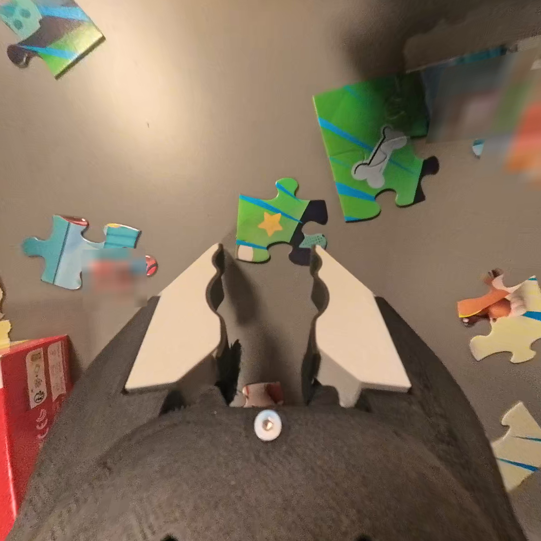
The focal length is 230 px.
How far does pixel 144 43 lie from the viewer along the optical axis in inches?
5.98

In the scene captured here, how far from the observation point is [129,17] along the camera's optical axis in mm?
152

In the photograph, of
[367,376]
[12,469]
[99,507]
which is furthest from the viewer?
[12,469]

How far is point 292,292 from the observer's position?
6.12 inches

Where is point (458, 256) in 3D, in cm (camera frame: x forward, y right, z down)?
(15.9, 13.1, -1.0)

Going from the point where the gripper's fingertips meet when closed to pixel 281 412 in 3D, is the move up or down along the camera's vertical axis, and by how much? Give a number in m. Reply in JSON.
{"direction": "down", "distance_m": 0.048}

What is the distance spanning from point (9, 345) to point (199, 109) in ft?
0.62

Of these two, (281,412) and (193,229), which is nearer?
(281,412)

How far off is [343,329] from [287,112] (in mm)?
150

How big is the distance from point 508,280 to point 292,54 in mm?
217

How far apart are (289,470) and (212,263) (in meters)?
0.09

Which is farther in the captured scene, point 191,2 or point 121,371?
point 191,2

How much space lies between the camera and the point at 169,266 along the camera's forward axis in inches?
6.02

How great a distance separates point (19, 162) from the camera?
0.15 m

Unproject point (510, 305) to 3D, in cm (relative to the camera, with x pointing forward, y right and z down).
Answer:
(15.9, 16.9, 2.4)

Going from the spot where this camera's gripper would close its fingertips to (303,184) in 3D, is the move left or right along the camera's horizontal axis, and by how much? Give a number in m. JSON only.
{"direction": "right", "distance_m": 0.022}

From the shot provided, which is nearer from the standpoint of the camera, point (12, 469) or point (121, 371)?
point (121, 371)

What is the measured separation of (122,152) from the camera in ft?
0.50

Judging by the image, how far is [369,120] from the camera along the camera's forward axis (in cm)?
15.6

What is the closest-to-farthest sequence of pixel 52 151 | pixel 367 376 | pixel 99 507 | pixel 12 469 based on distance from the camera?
pixel 99 507 → pixel 367 376 → pixel 12 469 → pixel 52 151

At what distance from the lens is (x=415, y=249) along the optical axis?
0.16 m

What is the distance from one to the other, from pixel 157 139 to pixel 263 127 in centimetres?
7.2

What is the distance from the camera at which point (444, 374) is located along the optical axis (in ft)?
0.21

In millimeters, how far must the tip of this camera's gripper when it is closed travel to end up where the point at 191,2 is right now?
174

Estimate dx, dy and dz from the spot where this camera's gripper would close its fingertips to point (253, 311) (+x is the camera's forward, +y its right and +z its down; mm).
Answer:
(3, -12, 43)

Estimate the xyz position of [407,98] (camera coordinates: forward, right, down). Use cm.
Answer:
(15.7, 9.5, -11.9)

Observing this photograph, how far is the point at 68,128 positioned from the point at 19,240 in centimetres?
8.1
